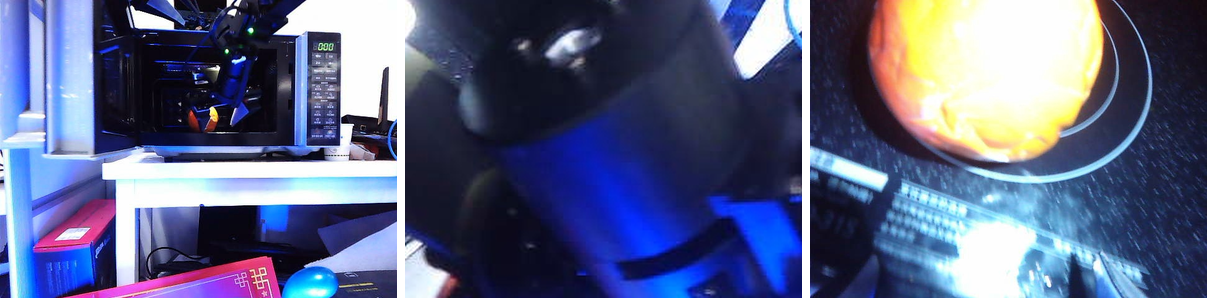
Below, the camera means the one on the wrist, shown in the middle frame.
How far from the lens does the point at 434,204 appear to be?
0.219 meters

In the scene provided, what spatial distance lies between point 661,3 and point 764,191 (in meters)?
0.049

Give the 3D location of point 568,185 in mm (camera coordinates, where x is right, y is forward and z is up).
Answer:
(-8, 138, -8)

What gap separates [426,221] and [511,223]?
0.029 metres

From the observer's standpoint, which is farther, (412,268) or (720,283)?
(412,268)

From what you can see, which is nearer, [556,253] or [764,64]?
[556,253]

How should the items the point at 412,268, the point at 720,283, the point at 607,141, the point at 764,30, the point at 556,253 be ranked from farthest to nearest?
the point at 764,30
the point at 412,268
the point at 556,253
the point at 720,283
the point at 607,141

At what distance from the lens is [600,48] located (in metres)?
0.146

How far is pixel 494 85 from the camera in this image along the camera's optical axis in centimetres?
16.2

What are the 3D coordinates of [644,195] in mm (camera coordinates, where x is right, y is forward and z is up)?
(9, 137, -10)

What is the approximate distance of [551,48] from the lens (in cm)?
15.9

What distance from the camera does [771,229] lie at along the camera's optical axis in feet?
0.475

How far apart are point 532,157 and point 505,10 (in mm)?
241

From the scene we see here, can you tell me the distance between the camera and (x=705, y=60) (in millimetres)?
138

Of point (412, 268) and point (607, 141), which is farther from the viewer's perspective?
point (412, 268)

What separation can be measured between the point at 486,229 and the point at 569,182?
0.316ft

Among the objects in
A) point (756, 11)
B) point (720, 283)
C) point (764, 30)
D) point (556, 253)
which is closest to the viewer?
point (720, 283)

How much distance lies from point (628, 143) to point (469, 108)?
51 millimetres

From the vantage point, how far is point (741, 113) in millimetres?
151

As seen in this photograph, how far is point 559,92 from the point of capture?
14.2 centimetres

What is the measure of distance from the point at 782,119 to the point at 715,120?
2.3 cm

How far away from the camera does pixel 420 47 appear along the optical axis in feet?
1.210

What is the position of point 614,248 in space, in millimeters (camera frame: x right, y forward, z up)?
(3, 146, -23)
